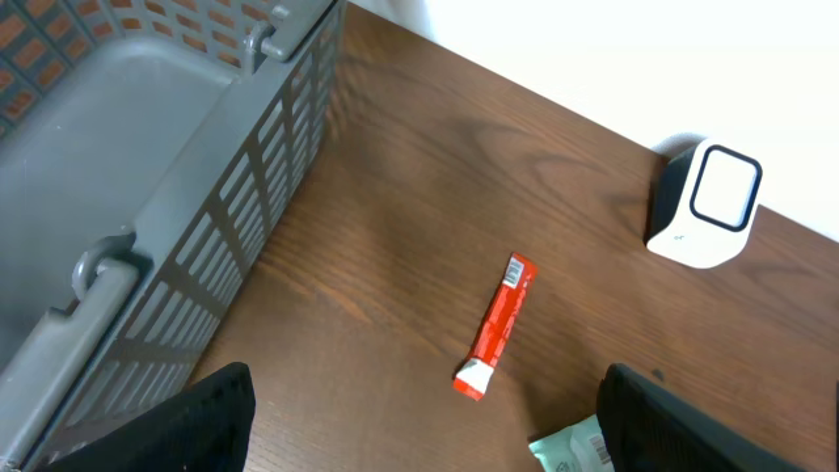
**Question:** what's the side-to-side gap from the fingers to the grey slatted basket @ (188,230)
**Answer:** Left 0.077 meters.

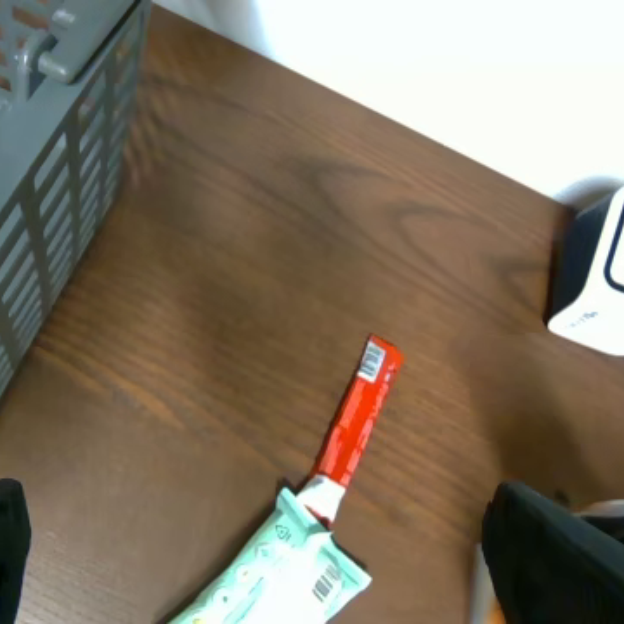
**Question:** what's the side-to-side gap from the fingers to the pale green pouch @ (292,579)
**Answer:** Right 0.027 meters.

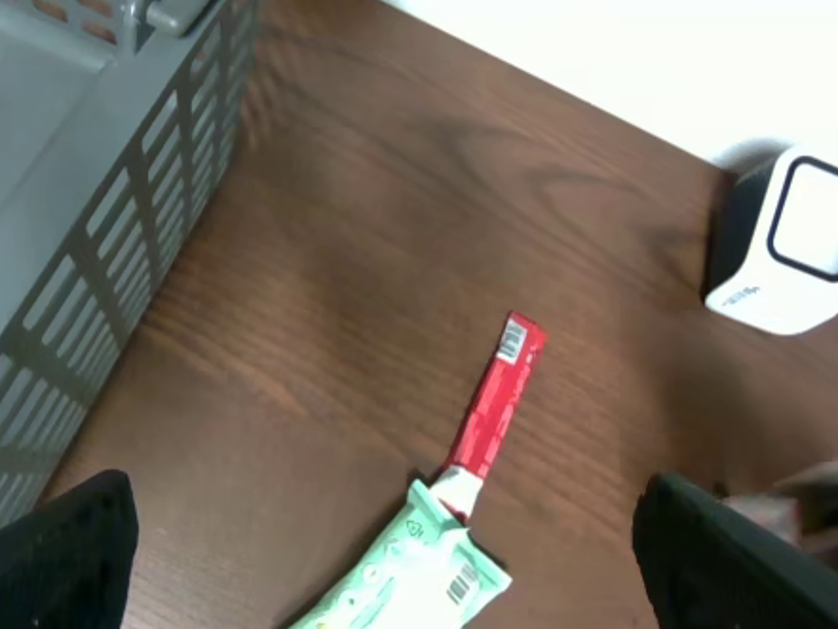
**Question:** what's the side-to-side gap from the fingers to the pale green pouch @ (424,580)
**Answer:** Right 0.027 meters.

